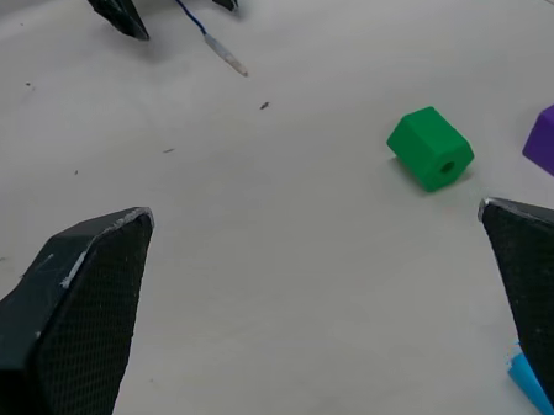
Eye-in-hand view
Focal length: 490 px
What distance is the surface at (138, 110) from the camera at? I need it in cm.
around 28.7 centimetres

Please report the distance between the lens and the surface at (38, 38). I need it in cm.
around 34.6 centimetres

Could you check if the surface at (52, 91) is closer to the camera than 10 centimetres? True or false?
false

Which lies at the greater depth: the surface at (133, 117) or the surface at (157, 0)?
the surface at (157, 0)

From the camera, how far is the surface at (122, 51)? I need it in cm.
around 32.5 centimetres

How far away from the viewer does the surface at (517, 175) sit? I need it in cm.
around 24.1 centimetres

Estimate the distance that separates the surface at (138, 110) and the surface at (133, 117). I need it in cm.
around 0.7 centimetres

